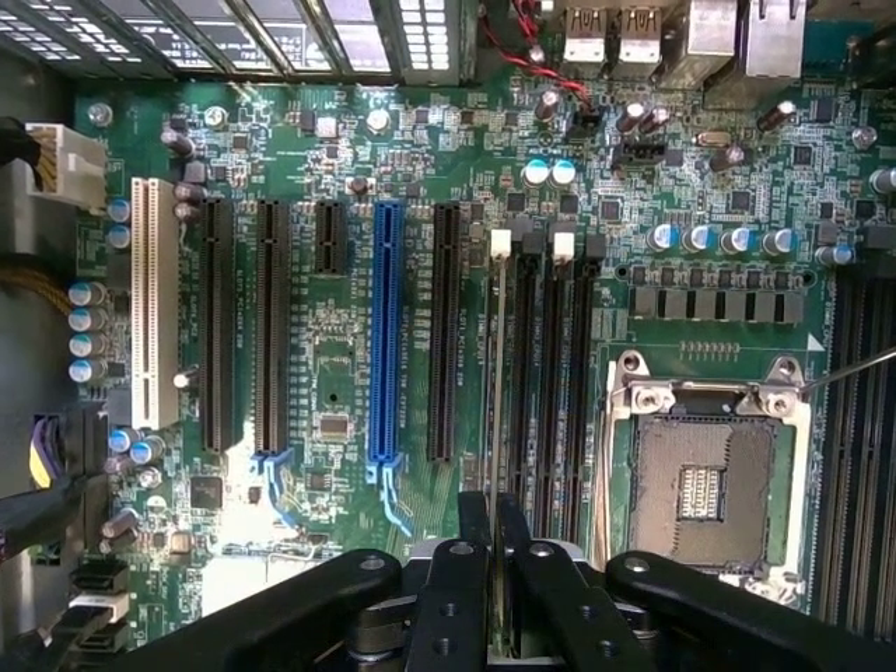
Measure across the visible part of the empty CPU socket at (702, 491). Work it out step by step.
Actual span ≈ 4.8 cm
Edge pixels: (638, 487), (767, 496)
Apparent span = sqrt((767 - 638)^2 + (496 - 487)^2) = 129 px
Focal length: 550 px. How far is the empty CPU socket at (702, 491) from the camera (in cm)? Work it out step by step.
Distance = focal length * actual span / apparent span = 550 * 4.8 / 129 = 20.5 cm
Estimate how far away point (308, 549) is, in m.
0.206
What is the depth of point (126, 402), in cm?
19.9
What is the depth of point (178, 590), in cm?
20.8
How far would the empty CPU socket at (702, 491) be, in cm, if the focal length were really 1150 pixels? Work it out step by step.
Distance = focal length * actual span / apparent span = 1150 * 4.8 / 129 = 42.8 cm
